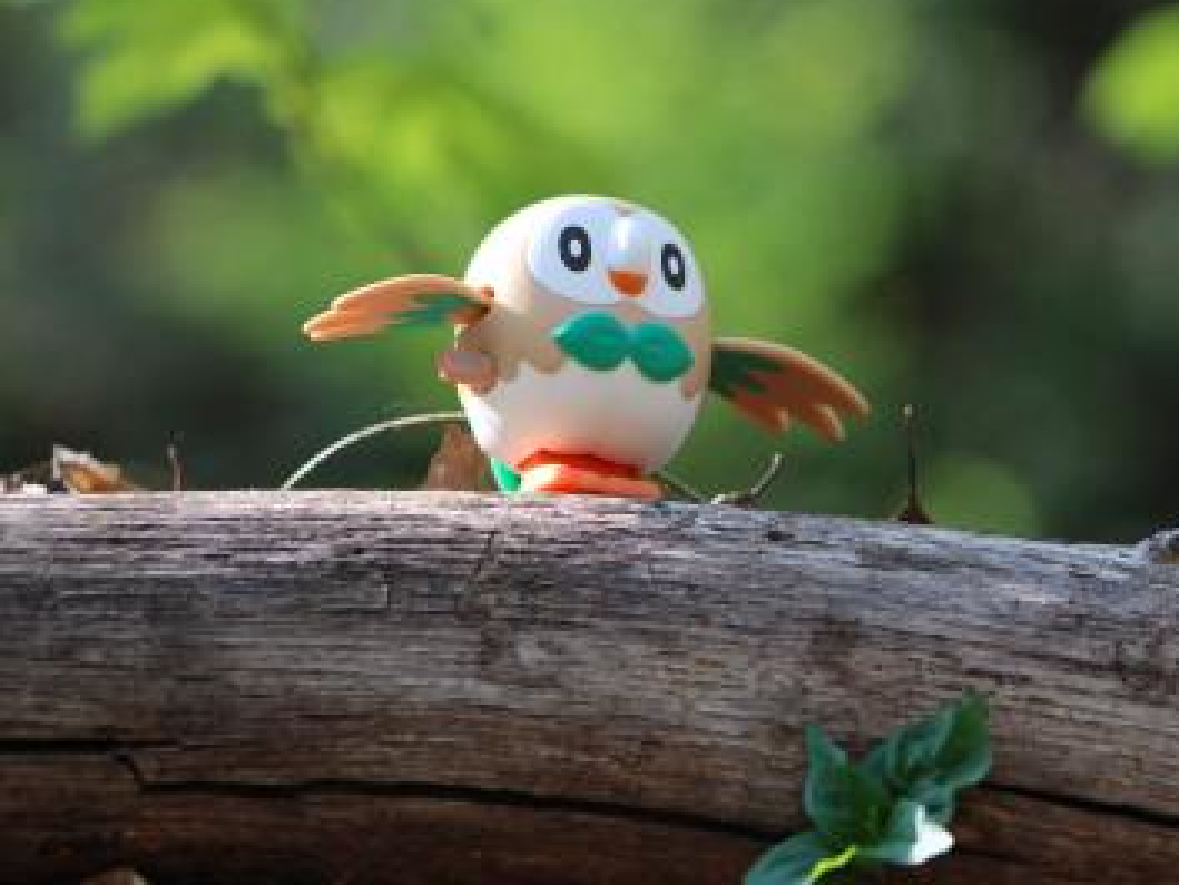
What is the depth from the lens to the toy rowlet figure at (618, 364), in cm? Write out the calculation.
Opposite edges: (304, 325), (866, 413)
Real size across the line of sight: about 9.5 cm
Size in pixels = sqrt((866 - 304)^2 + (413 - 325)^2) = 569 px
Focal length: about 8690 px
Distance from the camera = focal length * real size / size in pixels = 8690 * 9.5 / 569 = 145.1 cm
